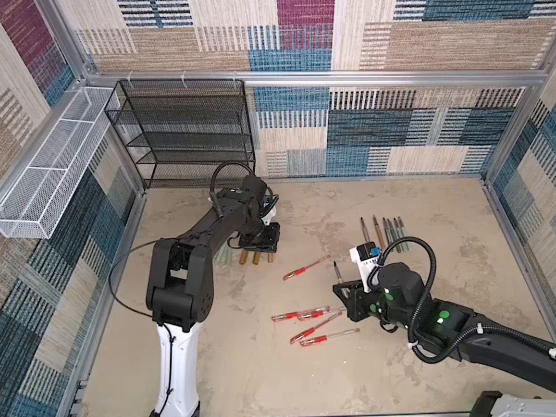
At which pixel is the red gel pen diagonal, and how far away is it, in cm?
(308, 331), 89.7 cm
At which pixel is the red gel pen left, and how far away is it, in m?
(298, 316), 0.921 m
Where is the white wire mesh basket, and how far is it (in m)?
(30, 206), 0.713 m
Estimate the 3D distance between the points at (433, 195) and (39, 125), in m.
1.085
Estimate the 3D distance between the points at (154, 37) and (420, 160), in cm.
86.4
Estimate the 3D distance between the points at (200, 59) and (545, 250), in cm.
105.1
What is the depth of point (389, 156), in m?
1.214
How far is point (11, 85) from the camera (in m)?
0.724
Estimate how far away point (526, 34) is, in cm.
90.1
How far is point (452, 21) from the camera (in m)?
0.870
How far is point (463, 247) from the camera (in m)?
1.055
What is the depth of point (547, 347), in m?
0.490
